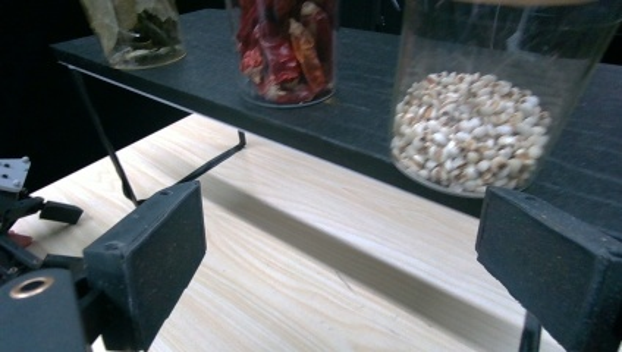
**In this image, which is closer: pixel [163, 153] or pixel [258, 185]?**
Pixel [258, 185].

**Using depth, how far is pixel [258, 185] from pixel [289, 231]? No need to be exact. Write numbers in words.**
Ten centimetres.

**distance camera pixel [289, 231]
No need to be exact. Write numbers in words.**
Forty centimetres.

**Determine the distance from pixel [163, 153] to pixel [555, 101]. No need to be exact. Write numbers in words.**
Fifty-five centimetres.

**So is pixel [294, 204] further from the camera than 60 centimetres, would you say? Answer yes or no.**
No.

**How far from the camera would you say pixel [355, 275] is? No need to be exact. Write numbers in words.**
Thirty-five centimetres.

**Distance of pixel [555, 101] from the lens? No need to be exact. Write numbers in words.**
Eleven centimetres.

